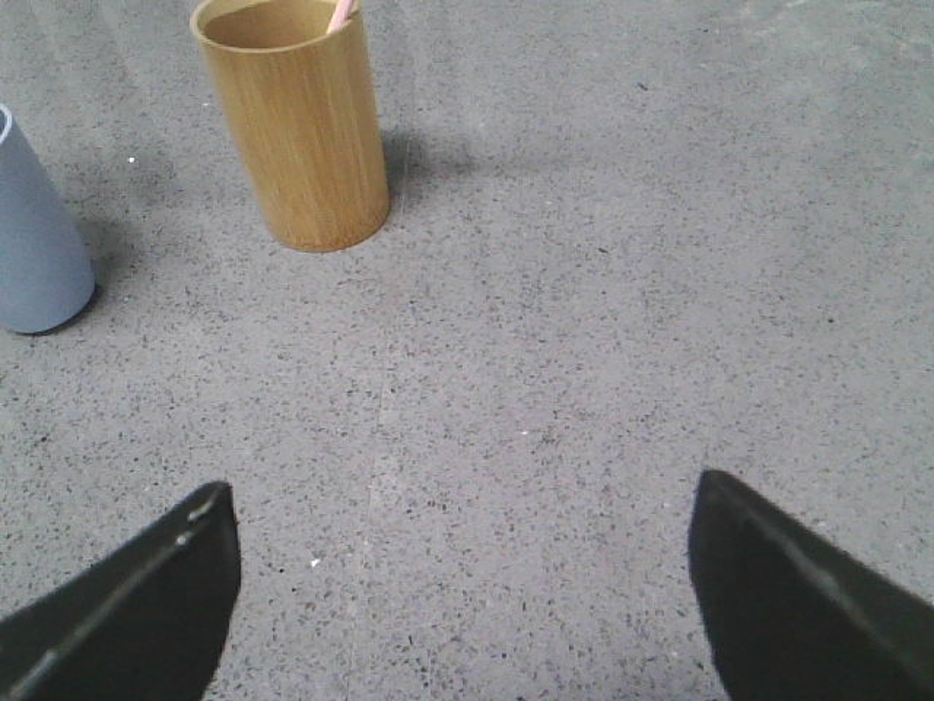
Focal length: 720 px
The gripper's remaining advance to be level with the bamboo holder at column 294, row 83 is 26.6 centimetres.
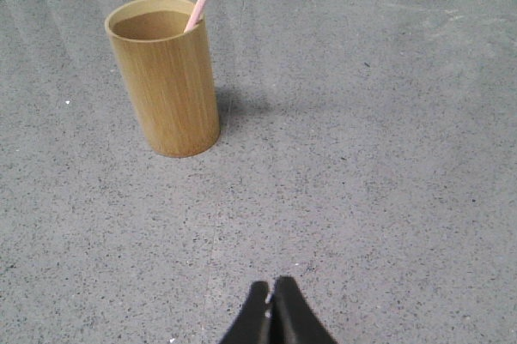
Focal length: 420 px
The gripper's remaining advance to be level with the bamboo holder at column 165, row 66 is 26.9 centimetres.
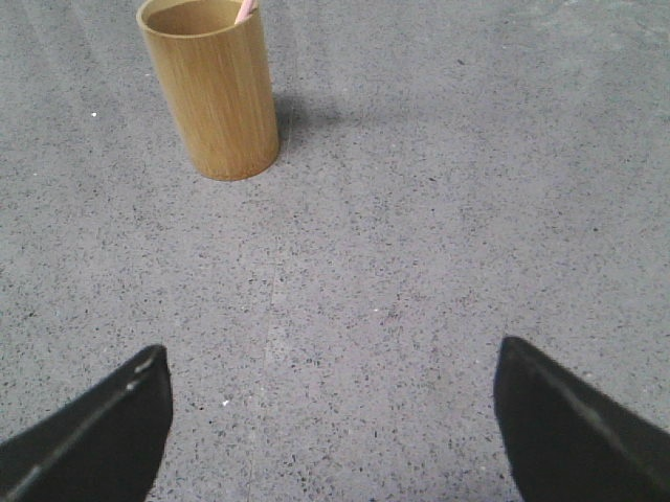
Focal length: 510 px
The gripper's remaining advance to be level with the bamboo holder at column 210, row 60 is 26.7 centimetres.
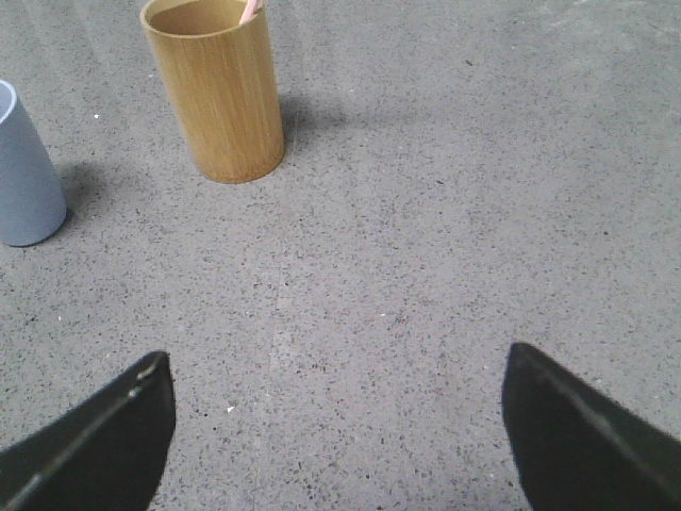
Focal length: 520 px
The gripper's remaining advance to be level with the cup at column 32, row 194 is 26.0 centimetres.
